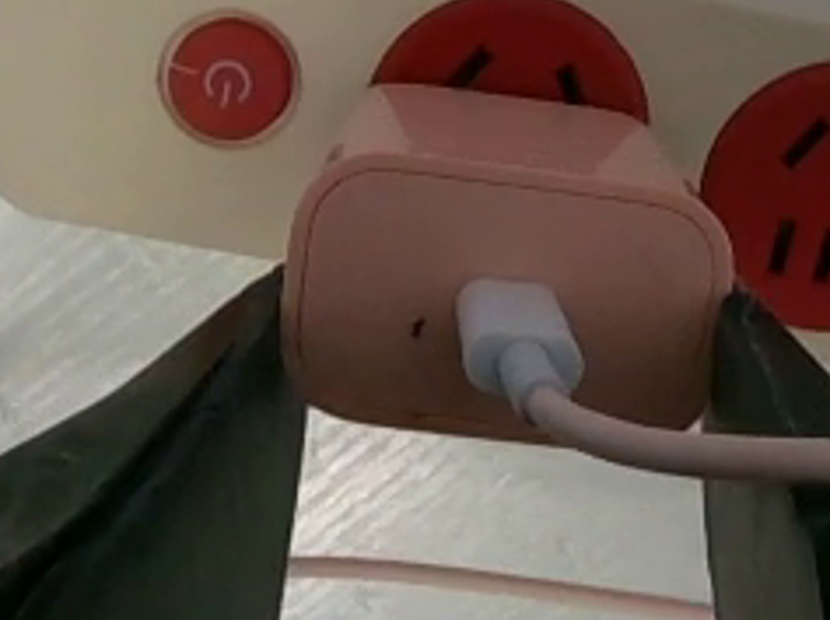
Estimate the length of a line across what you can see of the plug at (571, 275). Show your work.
Physical span ≈ 4.1 cm
Opposite edges: (293, 241), (724, 295)
Span in the image = √((724 - 293)² + (295 - 241)²) = 434 px
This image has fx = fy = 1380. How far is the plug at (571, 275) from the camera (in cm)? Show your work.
Depth = focal length · physical span / span in the image = 1380 · 4.1 / 434 = 13.0 cm
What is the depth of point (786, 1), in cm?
18.1
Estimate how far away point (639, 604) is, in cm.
22.8
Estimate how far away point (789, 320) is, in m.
0.186
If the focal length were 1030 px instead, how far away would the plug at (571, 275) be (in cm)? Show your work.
Depth = focal length · physical span / span in the image = 1030 · 4.1 / 434 = 9.7 cm
